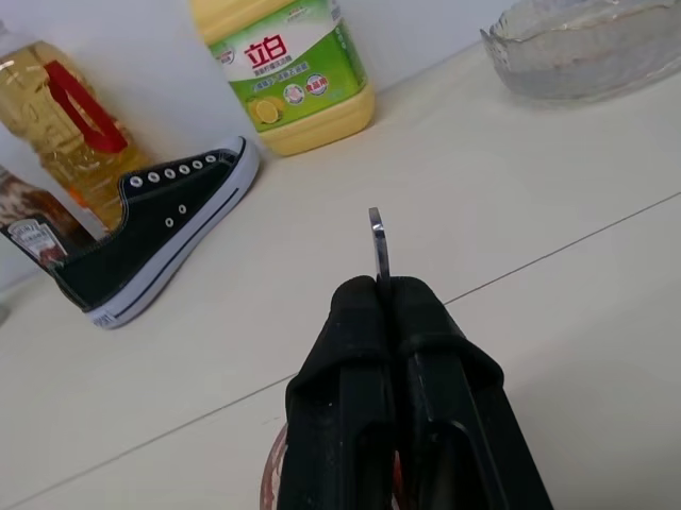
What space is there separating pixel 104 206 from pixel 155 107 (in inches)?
5.61

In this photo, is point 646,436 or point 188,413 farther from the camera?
point 188,413

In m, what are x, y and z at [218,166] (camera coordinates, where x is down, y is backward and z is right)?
(-0.096, -0.457, -0.128)

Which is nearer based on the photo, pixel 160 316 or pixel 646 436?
pixel 646 436

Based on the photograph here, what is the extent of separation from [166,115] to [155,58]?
6.5 cm

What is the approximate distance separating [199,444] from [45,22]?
0.494 m

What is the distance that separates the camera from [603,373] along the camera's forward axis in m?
0.166

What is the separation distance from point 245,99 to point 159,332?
0.269 m

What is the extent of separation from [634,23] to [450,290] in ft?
0.733

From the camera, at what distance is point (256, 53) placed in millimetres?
424

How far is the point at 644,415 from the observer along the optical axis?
5.85 inches

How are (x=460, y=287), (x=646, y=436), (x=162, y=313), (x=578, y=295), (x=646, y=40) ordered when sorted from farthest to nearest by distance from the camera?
(x=162, y=313) > (x=646, y=40) > (x=460, y=287) > (x=578, y=295) > (x=646, y=436)

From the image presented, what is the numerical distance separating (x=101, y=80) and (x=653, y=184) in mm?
555

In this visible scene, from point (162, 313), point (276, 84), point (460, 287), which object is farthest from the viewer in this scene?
point (276, 84)

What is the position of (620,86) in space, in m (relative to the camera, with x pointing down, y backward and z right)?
(-0.126, -0.310, 0.213)

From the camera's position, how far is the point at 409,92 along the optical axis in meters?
0.509

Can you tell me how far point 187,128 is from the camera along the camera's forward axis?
0.537 meters

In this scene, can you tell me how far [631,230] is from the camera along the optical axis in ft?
0.701

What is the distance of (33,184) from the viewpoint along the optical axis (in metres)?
0.496

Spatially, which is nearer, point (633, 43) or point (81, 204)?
point (633, 43)

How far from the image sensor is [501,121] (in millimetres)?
361

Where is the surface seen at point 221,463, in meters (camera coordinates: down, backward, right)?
(0.108, -0.213, -0.058)

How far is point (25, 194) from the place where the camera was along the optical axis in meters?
0.457
